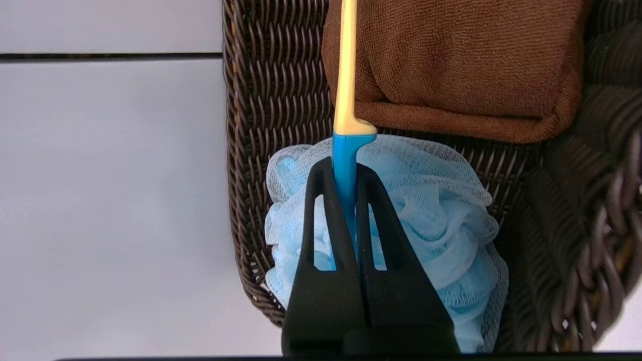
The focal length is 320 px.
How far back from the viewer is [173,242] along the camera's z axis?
0.700 feet

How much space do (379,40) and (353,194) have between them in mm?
84

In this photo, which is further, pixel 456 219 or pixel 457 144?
pixel 457 144

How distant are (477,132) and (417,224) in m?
0.057

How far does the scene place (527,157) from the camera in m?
0.182

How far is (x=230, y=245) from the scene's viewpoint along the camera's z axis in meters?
0.253

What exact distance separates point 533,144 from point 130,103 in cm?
21.7

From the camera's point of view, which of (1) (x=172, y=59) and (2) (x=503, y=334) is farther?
(1) (x=172, y=59)

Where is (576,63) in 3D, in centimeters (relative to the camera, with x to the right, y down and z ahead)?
(9.2, -4.3, 11.5)

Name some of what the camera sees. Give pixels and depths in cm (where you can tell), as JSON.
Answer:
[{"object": "light blue bath pouf", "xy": [441, 220], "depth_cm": 13.8}, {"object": "spoon", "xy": [346, 100]}, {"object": "rolled brown towel", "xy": [451, 65], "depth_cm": 14.0}]

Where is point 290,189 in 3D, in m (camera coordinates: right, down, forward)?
(-0.015, 0.004, 0.164)

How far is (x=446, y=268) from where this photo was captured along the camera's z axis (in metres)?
0.137

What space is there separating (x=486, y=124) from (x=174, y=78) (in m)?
0.162

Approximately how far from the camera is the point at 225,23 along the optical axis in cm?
17.8

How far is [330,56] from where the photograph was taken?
176mm

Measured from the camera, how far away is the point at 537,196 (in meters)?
0.160

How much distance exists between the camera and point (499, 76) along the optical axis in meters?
0.128
